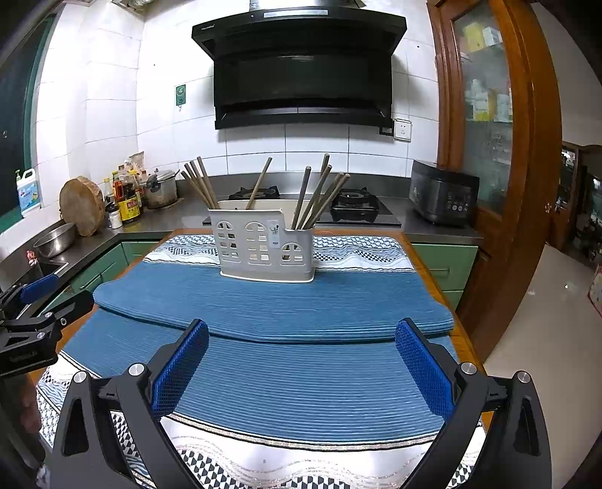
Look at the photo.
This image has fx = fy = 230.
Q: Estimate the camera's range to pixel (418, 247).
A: 74.1 centimetres.
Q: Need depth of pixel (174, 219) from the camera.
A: 89.8 centimetres.
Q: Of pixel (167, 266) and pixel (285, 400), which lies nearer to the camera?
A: Pixel (285, 400).
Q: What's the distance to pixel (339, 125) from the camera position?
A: 103.7 centimetres.
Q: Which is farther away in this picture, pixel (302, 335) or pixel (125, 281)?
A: Pixel (125, 281).
